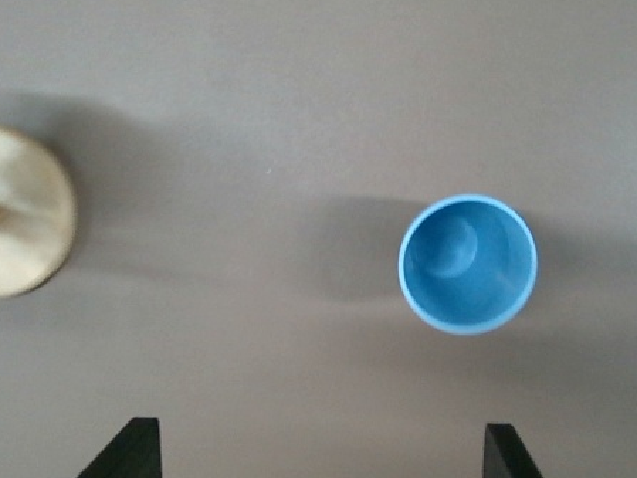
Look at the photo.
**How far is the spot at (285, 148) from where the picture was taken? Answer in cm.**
41.4 centimetres.

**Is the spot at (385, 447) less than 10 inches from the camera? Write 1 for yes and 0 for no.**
0

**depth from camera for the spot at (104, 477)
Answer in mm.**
124 millimetres.

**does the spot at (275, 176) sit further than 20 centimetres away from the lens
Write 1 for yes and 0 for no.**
1

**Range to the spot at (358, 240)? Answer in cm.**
41.7 centimetres.

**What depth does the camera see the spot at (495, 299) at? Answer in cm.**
33.8 centimetres.

